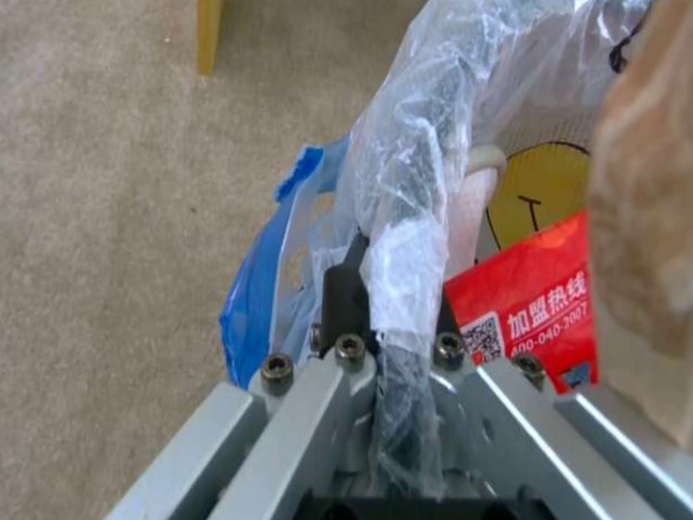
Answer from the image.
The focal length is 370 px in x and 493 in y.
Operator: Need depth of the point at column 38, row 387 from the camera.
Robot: 365 mm
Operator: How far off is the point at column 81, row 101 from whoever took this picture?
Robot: 506 mm
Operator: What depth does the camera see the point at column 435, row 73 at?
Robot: 116 mm
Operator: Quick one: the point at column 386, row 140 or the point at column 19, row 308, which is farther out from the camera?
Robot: the point at column 19, row 308
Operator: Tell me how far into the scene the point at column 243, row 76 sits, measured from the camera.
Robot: 623 mm
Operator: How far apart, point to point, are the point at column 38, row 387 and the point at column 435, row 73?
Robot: 447 mm
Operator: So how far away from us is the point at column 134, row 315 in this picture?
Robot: 420 mm
